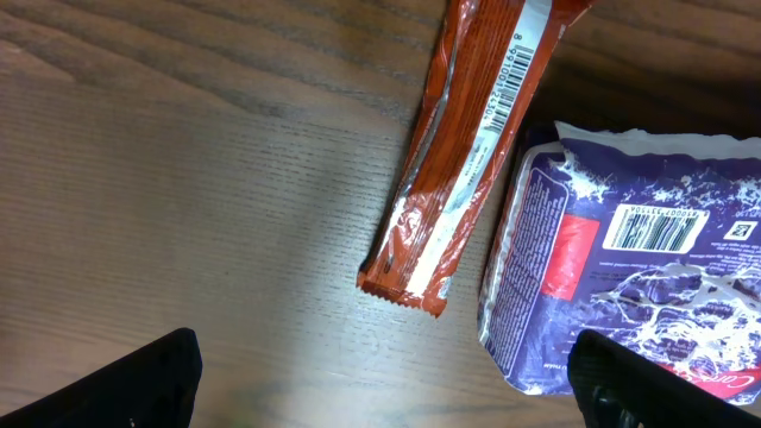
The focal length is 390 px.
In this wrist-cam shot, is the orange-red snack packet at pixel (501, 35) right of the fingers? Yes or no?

yes

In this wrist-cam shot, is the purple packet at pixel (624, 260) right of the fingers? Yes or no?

yes

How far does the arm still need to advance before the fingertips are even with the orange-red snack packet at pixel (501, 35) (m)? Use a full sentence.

To be level with the orange-red snack packet at pixel (501, 35), the gripper must still advance 0.079 m.

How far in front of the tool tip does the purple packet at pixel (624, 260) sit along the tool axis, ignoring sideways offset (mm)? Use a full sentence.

Only counting the approach direction, the purple packet at pixel (624, 260) is forward of the fingertip plane by 53 mm.

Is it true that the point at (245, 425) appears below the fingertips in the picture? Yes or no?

Yes.

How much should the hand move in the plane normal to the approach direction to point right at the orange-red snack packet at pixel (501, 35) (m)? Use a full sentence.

The in-plane displacement from the gripper axis to the orange-red snack packet at pixel (501, 35) amounts to 0.042 m right and 0.069 m up.

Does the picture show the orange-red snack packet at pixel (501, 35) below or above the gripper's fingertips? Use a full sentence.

In the picture, the orange-red snack packet at pixel (501, 35) is above the gripper's fingertips.

